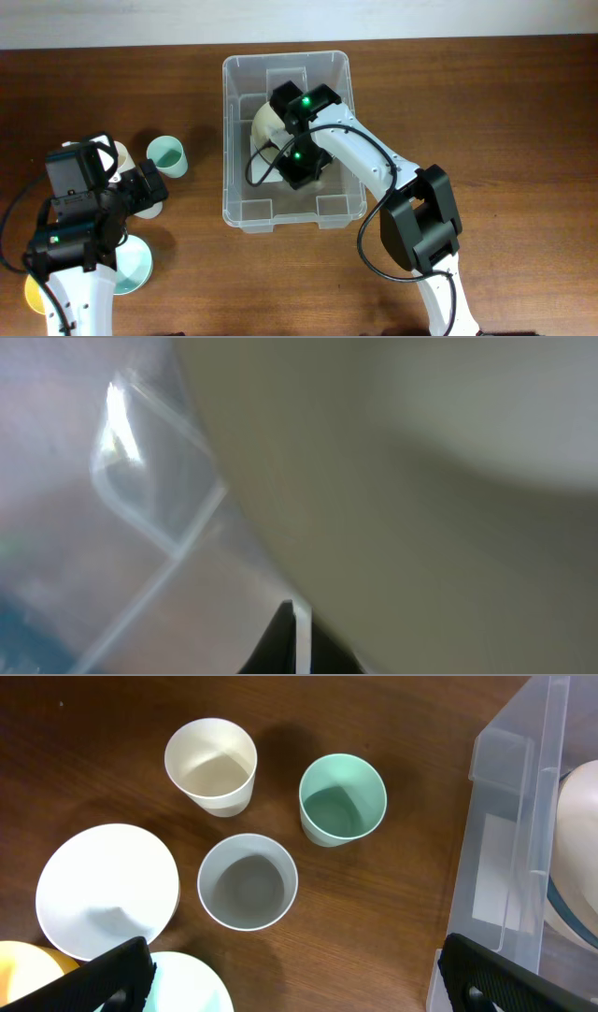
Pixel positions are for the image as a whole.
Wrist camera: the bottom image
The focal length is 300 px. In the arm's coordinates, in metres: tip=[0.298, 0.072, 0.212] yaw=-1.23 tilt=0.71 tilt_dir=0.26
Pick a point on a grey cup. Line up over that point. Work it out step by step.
Grey cup: pixel (248, 881)
Spot straight below the gripper: (283, 930)
Error right in the image: about -0.039 m
Error up in the image: about 0.050 m
Image right, in the arm's axes = (cos(yaw), sin(yaw)) = (cos(-1.23), sin(-1.23)) = (0.334, -0.942)
Image up, in the arm's axes = (-sin(yaw), cos(yaw)) = (0.942, 0.334)
Move = error right * image right + error up * image up = -0.039 * (0.334, -0.942) + 0.050 * (0.942, 0.334) = (0.034, 0.053) m
New position = tip + move = (0.298, 0.072) + (0.034, 0.053) = (0.332, 0.125) m
Length of the move = sqrt(0.034^2 + 0.053^2) = 0.063 m
Already lined up (within 0.02 m)? 0.063 >= 0.02, so no
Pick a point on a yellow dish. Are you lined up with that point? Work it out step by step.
Yellow dish: pixel (24, 975)
Spot straight below the gripper: (283, 930)
Error right in the image: about -0.240 m
Error up in the image: about -0.041 m
Image right, in the arm's axes = (cos(yaw), sin(yaw)) = (cos(-1.23), sin(-1.23)) = (0.334, -0.942)
Image up, in the arm's axes = (-sin(yaw), cos(yaw)) = (0.942, 0.334)
Move = error right * image right + error up * image up = -0.240 * (0.334, -0.942) + (-0.041) * (0.942, 0.334) = (-0.119, 0.212) m
New position = tip + move = (0.298, 0.072) + (-0.119, 0.212) = (0.179, 0.284) m
Length of the move = sqrt((-0.119)^2 + 0.212^2) = 0.243 m
Lined up (within 0.02 m)? 0.243 >= 0.02, so no
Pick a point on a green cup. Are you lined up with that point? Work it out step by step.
Green cup: pixel (343, 799)
Spot straight below the gripper: (283, 930)
Error right in the image: about 0.063 m
Error up in the image: about 0.141 m
Image right, in the arm's axes = (cos(yaw), sin(yaw)) = (cos(-1.23), sin(-1.23)) = (0.334, -0.942)
Image up, in the arm's axes = (-sin(yaw), cos(yaw)) = (0.942, 0.334)
Move = error right * image right + error up * image up = 0.063 * (0.334, -0.942) + 0.141 * (0.942, 0.334) = (0.154, -0.012) m
New position = tip + move = (0.298, 0.072) + (0.154, -0.012) = (0.452, 0.060) m
Length of the move = sqrt(0.154^2 + (-0.012)^2) = 0.154 m
Lined up (within 0.02 m)? 0.154 >= 0.02, so no
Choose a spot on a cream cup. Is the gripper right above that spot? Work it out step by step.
Cream cup: pixel (212, 765)
Spot straight below the gripper: (283, 930)
Error right in the image: about -0.078 m
Error up in the image: about 0.168 m
Image right, in the arm's axes = (cos(yaw), sin(yaw)) = (cos(-1.23), sin(-1.23)) = (0.334, -0.942)
Image up, in the arm's axes = (-sin(yaw), cos(yaw)) = (0.942, 0.334)
Move = error right * image right + error up * image up = -0.078 * (0.334, -0.942) + 0.168 * (0.942, 0.334) = (0.132, 0.130) m
New position = tip + move = (0.298, 0.072) + (0.132, 0.130) = (0.430, 0.202) m
Length of the move = sqrt(0.132^2 + 0.130^2) = 0.185 m
Lined up (within 0.02 m)? 0.185 >= 0.02, so no
